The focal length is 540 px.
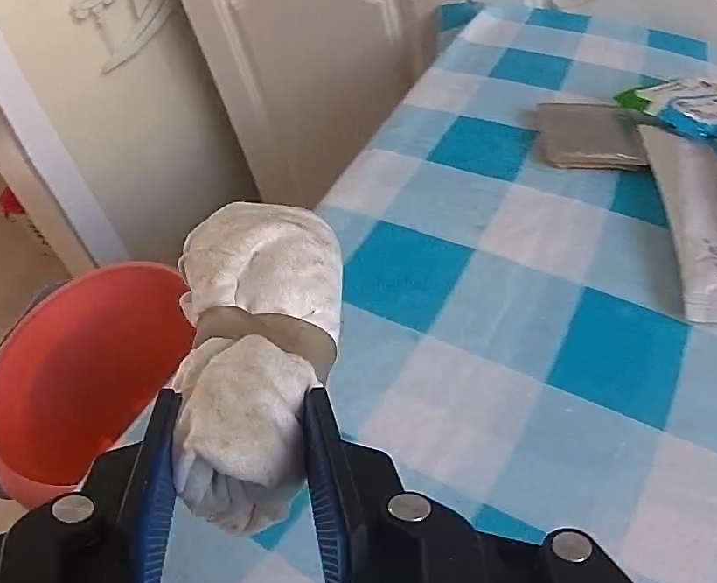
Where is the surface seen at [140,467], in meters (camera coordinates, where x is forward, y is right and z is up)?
(0.086, -0.037, -0.032)

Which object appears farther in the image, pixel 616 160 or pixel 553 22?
pixel 553 22

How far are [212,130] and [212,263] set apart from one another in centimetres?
81.5

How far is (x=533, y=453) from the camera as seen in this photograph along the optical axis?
195mm

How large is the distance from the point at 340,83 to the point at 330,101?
0.123 feet

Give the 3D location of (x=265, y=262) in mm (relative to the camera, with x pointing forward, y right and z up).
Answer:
(146, -25, 8)

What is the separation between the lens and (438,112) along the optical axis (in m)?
0.354

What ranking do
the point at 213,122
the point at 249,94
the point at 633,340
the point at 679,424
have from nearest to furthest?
the point at 679,424 < the point at 633,340 < the point at 249,94 < the point at 213,122

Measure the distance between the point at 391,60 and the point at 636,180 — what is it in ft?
1.262

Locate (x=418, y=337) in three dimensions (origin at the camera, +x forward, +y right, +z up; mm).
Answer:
(239, 27, -20)

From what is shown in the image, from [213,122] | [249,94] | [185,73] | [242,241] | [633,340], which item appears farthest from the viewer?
[213,122]

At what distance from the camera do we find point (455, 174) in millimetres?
307

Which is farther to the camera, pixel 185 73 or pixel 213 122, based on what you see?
pixel 213 122

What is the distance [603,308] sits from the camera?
231 mm

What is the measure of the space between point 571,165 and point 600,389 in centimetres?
14.3

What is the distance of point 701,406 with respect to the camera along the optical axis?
0.625 ft

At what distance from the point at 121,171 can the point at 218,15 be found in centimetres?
28.6

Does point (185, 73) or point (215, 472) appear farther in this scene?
point (185, 73)

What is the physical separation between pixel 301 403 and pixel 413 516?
0.140 feet

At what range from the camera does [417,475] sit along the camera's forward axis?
197mm

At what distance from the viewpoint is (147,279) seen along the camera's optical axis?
0.438m

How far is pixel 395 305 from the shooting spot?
253 mm

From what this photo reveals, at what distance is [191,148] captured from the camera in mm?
859
